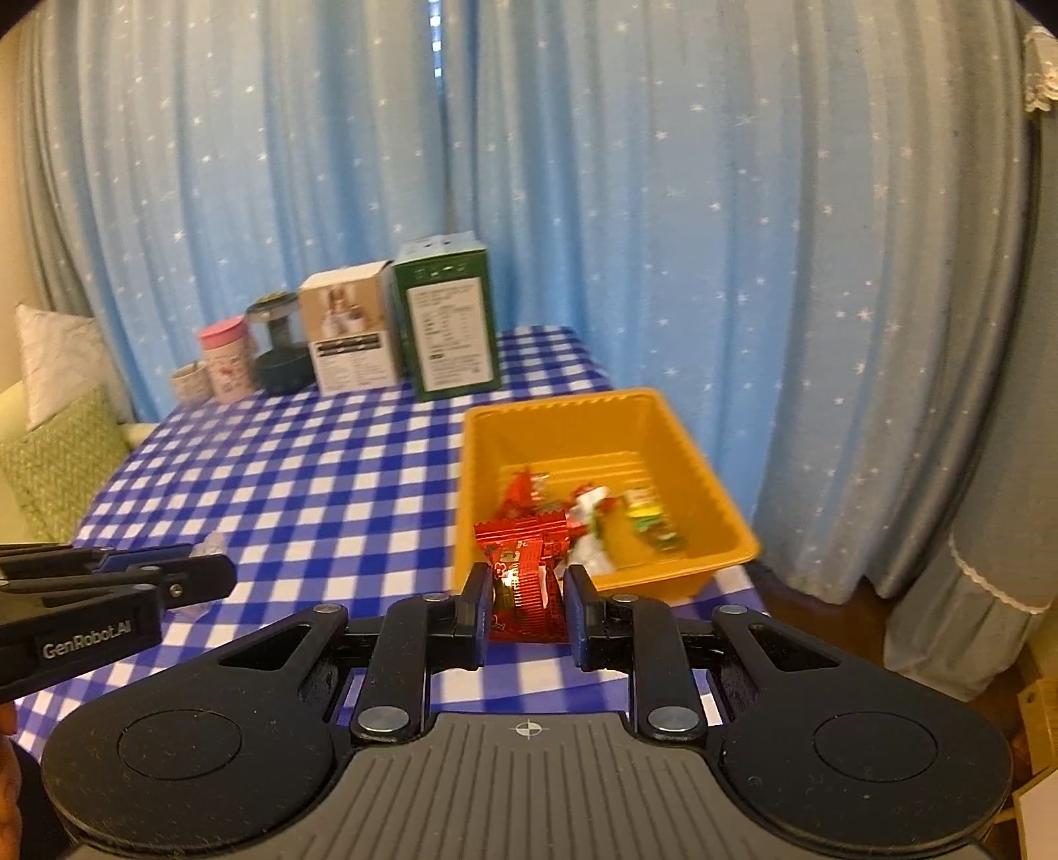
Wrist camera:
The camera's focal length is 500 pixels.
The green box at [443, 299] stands 20.1 centimeters high.
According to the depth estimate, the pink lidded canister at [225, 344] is 74.2 centimeters from the camera.
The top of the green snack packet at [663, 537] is 1.6 centimeters above the table.
